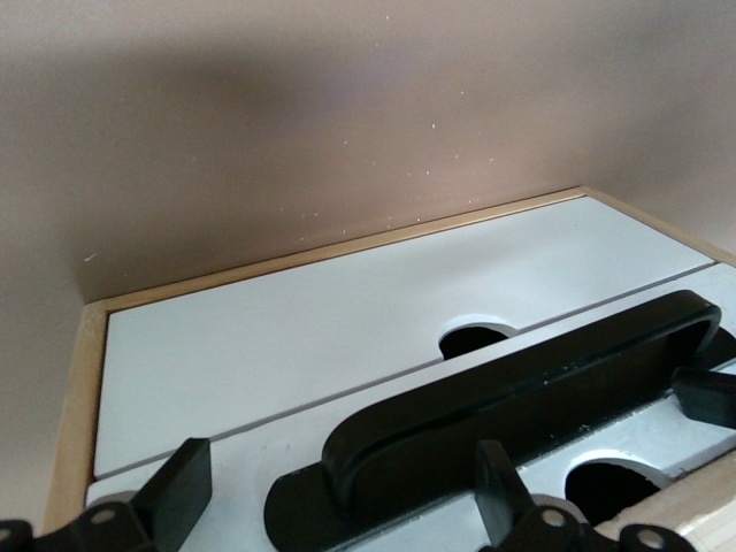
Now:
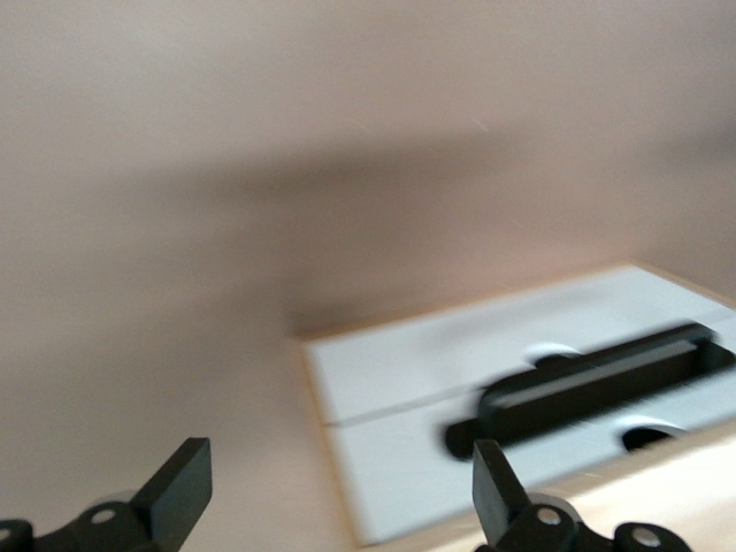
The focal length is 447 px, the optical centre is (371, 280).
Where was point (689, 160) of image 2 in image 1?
[668, 54]
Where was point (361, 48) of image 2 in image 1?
out of view
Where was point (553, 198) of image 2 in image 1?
[489, 98]
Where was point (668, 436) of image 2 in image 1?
[641, 483]
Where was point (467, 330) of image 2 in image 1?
[359, 292]
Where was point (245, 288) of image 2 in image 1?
out of view
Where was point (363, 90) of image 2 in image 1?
out of view
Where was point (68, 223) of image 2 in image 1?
out of view
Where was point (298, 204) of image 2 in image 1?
[51, 84]
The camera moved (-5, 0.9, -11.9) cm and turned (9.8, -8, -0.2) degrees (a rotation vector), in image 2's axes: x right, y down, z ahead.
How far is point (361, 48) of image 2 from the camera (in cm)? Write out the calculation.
Same point in image 1: out of view, so can't triangulate
Depth ≈ 30.1 cm
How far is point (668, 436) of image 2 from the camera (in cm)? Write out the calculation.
Same point in image 1: (641, 483)
Lens distortion: small
Corrected for the turn = (641, 483) rotated by (-9.8, 8, 0.2) degrees = (771, 616)
Disparity in y = 616 - 436 = 180 px
Pixels from centre = 616 - 280 = 336 px
Depth = (focal length × move down - pixels from centre × move ahead) / disparity = (447 × 0.9 - 336 × (-11.9)) / 180 = (402.3 - (-3998.4)) / 180 = 4400.7 / 180 = 24.4 cm
